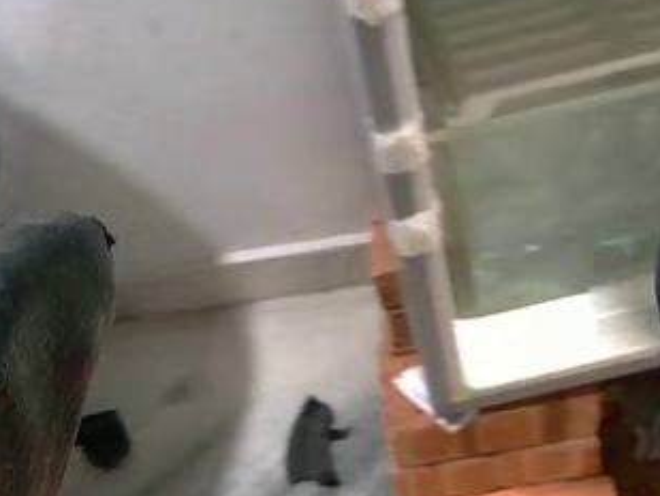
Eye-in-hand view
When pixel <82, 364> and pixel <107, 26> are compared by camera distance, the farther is pixel <107, 26>.
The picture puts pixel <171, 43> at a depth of 1022 mm.
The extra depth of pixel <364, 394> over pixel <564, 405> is 281 mm.
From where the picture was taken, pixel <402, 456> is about 852 mm away.
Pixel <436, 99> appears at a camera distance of 705 mm.
